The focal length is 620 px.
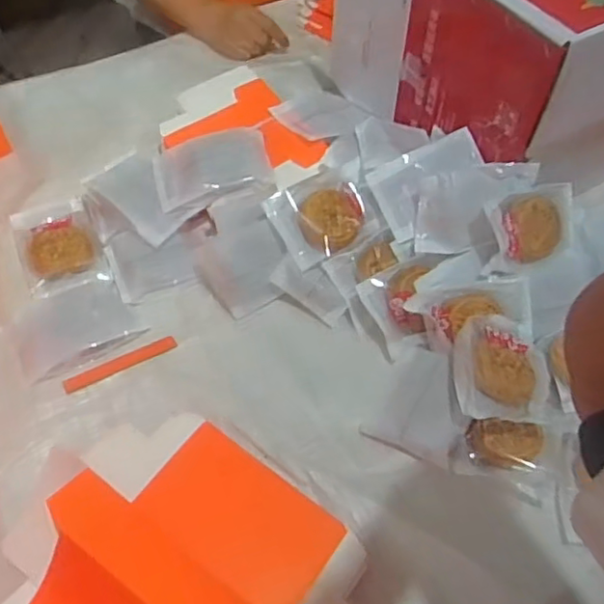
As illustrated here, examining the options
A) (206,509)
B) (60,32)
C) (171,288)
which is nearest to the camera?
(206,509)

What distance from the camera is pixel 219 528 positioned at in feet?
1.64

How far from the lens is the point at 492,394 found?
22.54 inches

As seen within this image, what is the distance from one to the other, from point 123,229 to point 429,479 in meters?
0.44

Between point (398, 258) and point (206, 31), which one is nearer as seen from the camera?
point (398, 258)

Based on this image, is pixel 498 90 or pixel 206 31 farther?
pixel 206 31

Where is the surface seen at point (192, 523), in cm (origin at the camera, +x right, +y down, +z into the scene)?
(-8.8, 17.7, 49.2)

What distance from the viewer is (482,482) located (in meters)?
0.56

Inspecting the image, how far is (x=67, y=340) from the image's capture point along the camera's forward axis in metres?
0.64

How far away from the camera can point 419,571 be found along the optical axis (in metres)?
0.53

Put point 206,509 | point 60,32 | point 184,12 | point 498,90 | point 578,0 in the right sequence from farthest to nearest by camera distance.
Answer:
1. point 60,32
2. point 184,12
3. point 498,90
4. point 578,0
5. point 206,509

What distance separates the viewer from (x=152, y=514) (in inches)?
19.02

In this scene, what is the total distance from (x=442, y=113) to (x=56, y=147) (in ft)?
1.68

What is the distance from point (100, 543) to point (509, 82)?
21.90 inches

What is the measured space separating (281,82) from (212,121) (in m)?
0.17

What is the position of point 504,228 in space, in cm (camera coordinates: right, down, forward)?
(20.7, -7.6, 63.5)

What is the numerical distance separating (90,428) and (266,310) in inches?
8.60

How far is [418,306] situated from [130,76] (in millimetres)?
557

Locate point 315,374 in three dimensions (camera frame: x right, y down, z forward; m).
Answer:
(0.013, 0.076, 0.643)

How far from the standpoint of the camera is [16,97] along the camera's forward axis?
86.5cm

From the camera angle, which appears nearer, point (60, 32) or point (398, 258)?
point (398, 258)

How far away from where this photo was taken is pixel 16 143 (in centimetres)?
83.5

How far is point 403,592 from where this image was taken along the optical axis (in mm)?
526
